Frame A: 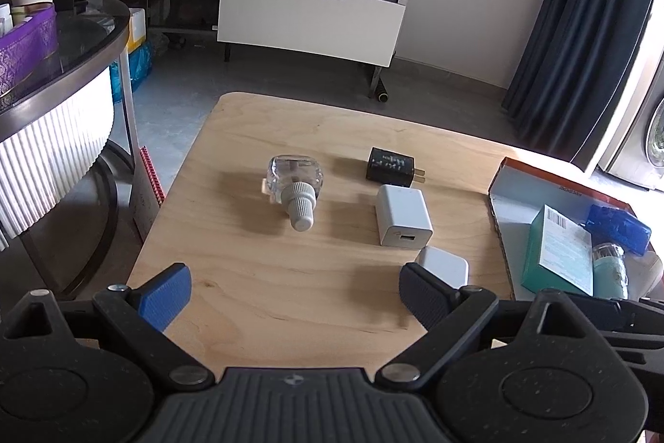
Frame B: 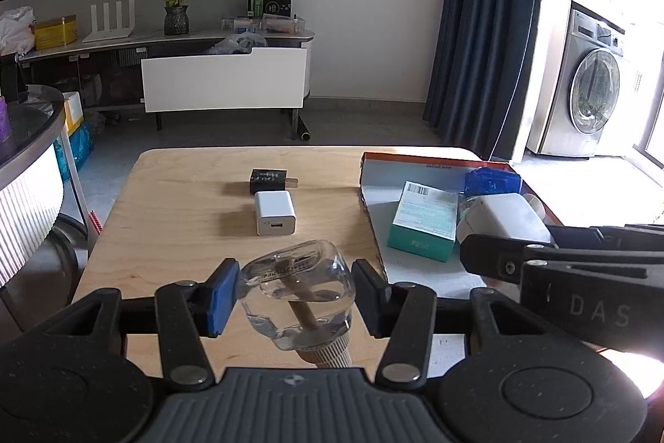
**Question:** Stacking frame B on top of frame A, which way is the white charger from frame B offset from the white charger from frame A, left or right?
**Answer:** Left

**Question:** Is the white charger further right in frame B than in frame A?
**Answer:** No

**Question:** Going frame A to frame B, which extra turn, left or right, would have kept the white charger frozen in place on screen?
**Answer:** Left

